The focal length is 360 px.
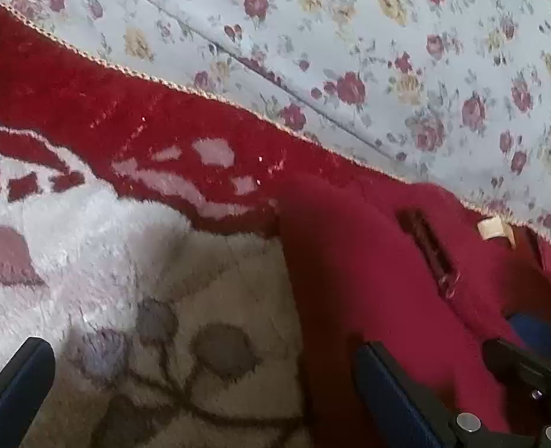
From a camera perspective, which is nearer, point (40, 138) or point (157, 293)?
point (157, 293)

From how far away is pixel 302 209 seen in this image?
0.528 ft

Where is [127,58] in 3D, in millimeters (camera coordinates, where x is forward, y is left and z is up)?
(256, 114, 137)

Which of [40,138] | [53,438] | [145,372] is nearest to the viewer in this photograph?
[53,438]

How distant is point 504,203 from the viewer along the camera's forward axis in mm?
299

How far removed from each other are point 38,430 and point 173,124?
20.4cm

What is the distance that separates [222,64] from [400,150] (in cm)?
15.6

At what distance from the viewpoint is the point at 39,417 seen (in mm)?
94

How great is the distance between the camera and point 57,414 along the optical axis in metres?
0.10

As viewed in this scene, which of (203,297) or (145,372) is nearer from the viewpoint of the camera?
(145,372)

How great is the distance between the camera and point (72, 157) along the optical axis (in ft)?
0.65

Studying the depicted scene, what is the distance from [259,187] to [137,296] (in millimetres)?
105

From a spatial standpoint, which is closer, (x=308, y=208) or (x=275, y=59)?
(x=308, y=208)

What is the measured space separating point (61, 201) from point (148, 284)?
0.08 metres

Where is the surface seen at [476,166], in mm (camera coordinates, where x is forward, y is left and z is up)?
(283, -180, 51)

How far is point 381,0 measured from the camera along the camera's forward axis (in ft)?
0.77

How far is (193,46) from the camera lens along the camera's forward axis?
0.827 ft

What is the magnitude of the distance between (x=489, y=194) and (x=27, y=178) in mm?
366

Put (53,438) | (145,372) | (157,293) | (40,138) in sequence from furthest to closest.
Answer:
(40,138) → (157,293) → (145,372) → (53,438)

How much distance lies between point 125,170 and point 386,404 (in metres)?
0.18

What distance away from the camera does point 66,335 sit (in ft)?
0.38

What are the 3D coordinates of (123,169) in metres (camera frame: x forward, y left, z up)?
(0.199, 0.088, 0.033)

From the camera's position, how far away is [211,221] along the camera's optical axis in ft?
0.60
